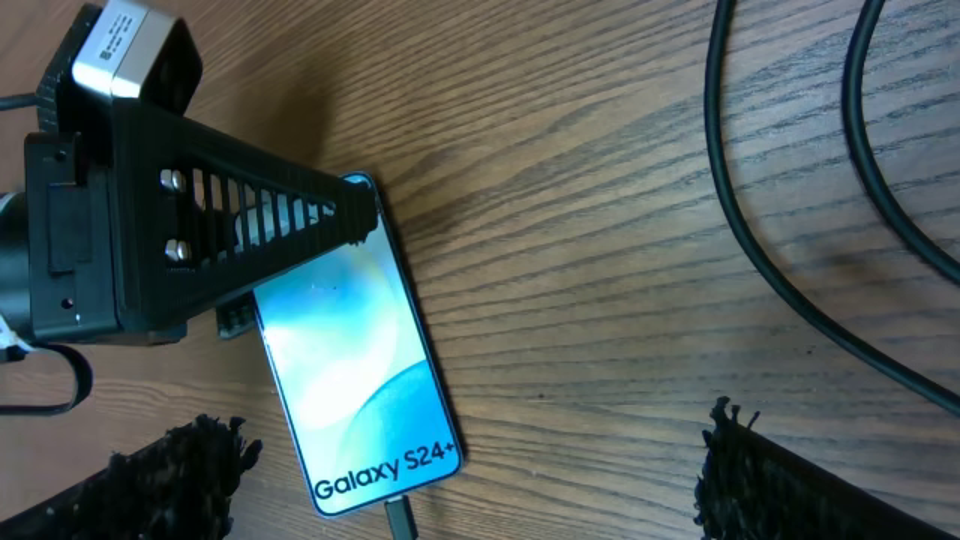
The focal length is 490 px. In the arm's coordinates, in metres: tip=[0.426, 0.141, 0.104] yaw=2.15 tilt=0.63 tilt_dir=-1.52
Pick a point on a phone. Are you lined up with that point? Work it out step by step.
Phone: pixel (338, 315)
Spot straight below the gripper: (630, 327)
Error right in the image ≈ -0.129 m
Error up in the image ≈ -0.006 m, ignoring height (the point only appears above the landing spot because of the viewpoint)
Image right, in the arm's axes = (cos(yaw), sin(yaw)) = (cos(2.15), sin(2.15)) = (-0.547, 0.837)
Image up, in the arm's axes = (-sin(yaw), cos(yaw)) = (-0.837, -0.547)
Move = error right · image right + error up · image up = -0.129 · (-0.547, 0.837) + (-0.006) · (-0.837, -0.547) = (0.076, -0.105) m
New position = tip + move = (0.426, 0.141) + (0.076, -0.105) = (0.502, 0.036) m
Length of the move = √(0.076² + (-0.105)²) = 0.130 m
Lined up (within 0.02 m)? 0.130 ≥ 0.02, so no
